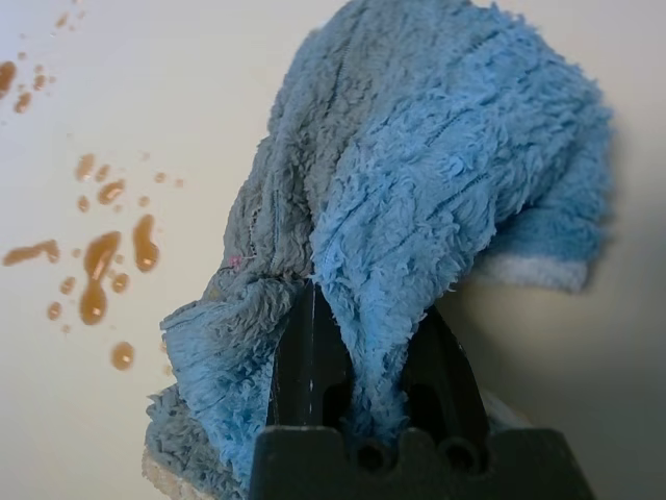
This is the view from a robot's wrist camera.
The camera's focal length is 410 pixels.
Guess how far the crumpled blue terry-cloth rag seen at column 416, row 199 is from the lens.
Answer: 0.085 m
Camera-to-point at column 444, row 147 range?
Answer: 0.085 m
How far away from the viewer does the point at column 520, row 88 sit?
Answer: 0.084 m
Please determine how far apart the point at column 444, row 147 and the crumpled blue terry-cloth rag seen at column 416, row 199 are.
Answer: 0.012 m
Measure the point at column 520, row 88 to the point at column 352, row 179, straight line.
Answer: 0.039 m
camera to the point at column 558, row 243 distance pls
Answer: 0.092 m
